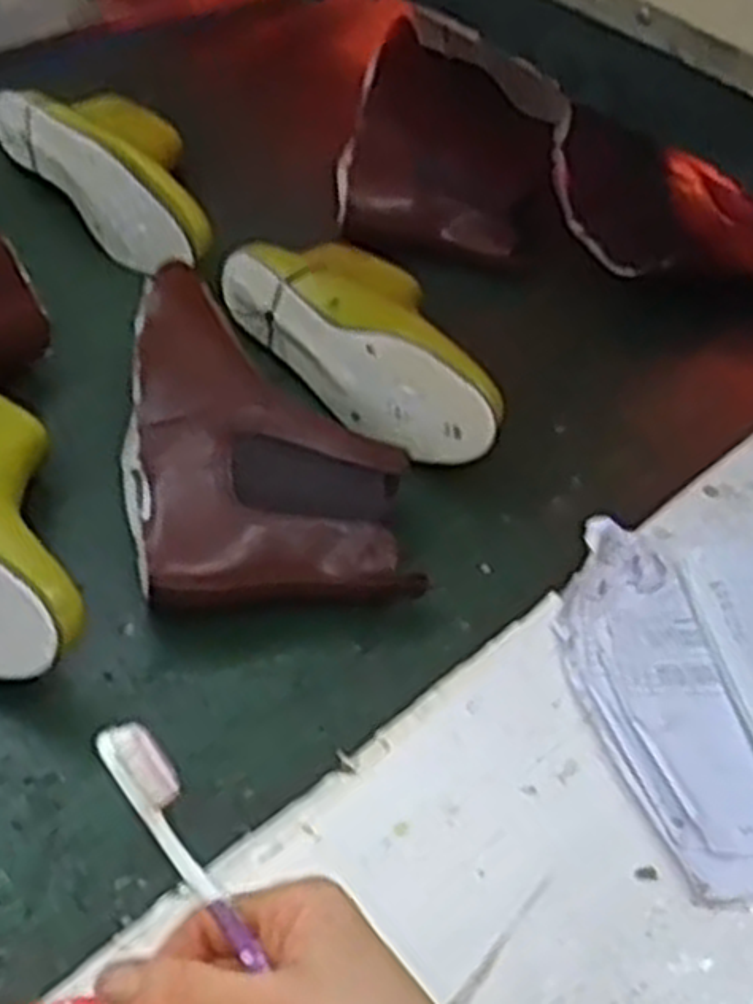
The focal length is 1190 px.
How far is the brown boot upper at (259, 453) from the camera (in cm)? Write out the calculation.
Edge pixels: (188, 265), (188, 608)
Real size ≈ 21.1 cm
Apparent size = 608 - 265 = 343 px
Distance = focal length × real size / apparent size = 1190 × 21.1 / 343 = 73.2 cm
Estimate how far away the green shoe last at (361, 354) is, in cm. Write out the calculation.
Edge pixels: (249, 243), (478, 459)
Real size ≈ 22.0 cm
Apparent size = √((478 - 249)² + (459 - 243)²) = 315 px
Distance = focal length × real size / apparent size = 1190 × 22.0 / 315 = 83.1 cm
